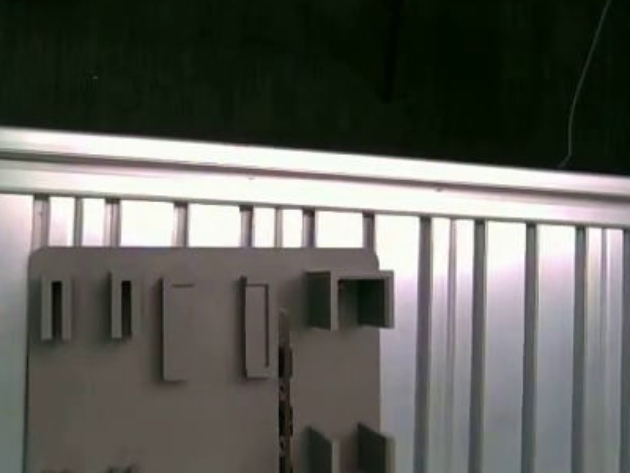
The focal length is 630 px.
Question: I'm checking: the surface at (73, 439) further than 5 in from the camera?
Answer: Yes.

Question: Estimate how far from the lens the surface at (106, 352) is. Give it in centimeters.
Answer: 33.6 cm.

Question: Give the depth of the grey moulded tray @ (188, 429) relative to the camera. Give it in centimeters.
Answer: 34.8 cm.

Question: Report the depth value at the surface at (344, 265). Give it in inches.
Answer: 15.1 in.

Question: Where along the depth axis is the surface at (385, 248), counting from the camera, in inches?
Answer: 15.8 in.

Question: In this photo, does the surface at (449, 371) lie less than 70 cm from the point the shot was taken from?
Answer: Yes.

